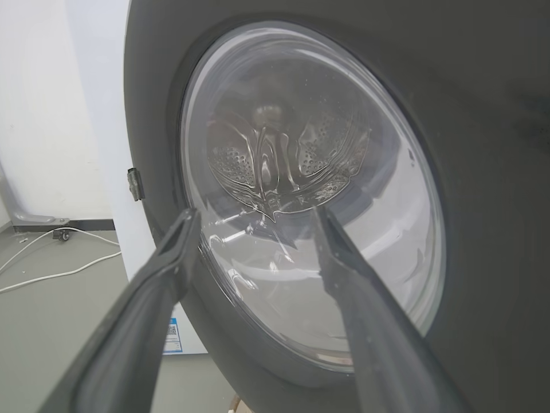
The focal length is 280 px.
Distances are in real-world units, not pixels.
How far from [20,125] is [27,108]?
0.072m

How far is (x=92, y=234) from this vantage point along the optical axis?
1.092 meters

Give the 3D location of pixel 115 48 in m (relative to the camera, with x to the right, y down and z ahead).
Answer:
(-0.209, -0.207, 0.348)

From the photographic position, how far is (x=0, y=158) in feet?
3.131

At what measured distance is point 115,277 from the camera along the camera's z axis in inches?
34.84

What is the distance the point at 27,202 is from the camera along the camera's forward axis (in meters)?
1.038

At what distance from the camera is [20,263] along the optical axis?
93.0cm

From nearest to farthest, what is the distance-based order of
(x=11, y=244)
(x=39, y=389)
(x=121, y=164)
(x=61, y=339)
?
1. (x=121, y=164)
2. (x=39, y=389)
3. (x=61, y=339)
4. (x=11, y=244)

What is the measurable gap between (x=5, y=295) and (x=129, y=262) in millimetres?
651

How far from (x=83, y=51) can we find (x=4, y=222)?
1.079m

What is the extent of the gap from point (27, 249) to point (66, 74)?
0.664 metres

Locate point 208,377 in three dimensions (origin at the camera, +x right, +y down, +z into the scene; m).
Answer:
(-0.144, 0.370, 0.609)

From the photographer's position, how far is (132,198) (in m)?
0.440

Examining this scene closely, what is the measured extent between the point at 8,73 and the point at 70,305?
770mm

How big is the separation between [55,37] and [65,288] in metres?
0.773

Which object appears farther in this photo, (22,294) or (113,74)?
(22,294)

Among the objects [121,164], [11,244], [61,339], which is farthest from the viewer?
[11,244]

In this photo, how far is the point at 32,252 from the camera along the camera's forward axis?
0.987 meters

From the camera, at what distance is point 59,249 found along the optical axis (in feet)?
3.288

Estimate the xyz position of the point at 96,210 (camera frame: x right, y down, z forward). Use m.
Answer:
(-0.707, 0.017, 1.075)

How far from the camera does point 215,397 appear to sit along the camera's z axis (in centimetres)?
57.3

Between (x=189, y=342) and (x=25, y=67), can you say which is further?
(x=25, y=67)
